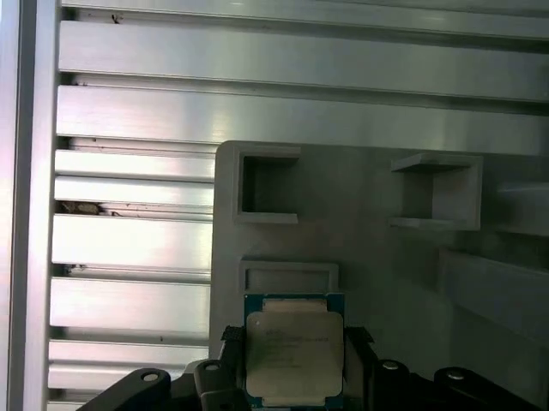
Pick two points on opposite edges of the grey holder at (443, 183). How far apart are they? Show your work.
Physical size ≈ 3.9 cm
Opposite edges: (435, 228), (437, 153)
Apparent size = sqrt((437 - 435)^2 + (228 - 153)^2) = 75 px
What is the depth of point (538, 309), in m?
0.136
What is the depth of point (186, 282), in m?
0.213
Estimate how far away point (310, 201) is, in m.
0.208
